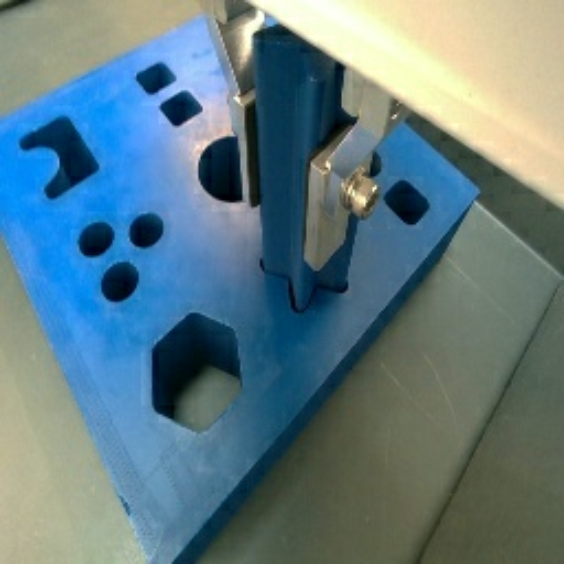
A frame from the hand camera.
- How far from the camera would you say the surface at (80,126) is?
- 218 millimetres
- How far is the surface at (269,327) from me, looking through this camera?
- 165 millimetres
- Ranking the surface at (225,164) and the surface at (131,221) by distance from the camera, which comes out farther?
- The surface at (225,164)
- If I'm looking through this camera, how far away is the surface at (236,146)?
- 225 millimetres
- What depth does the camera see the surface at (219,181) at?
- 235 millimetres
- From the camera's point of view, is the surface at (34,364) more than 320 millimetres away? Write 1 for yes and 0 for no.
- 0
